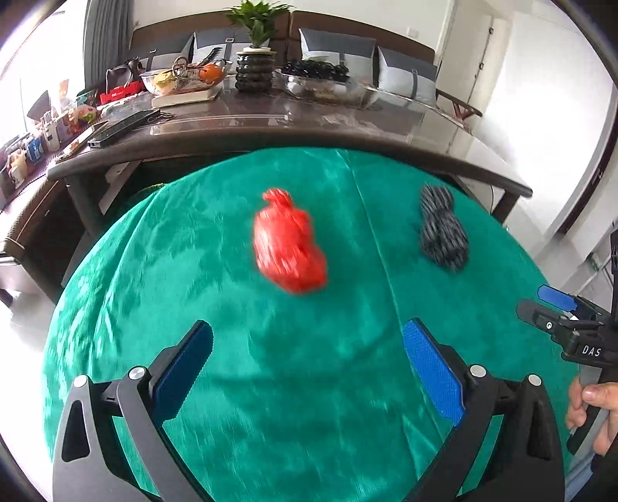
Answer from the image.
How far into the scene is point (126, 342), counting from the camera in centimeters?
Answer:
12.5
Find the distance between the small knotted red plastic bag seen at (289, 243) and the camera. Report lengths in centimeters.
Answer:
16.8
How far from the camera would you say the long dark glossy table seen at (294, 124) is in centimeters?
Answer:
34.2
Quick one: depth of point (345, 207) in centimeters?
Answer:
25.6
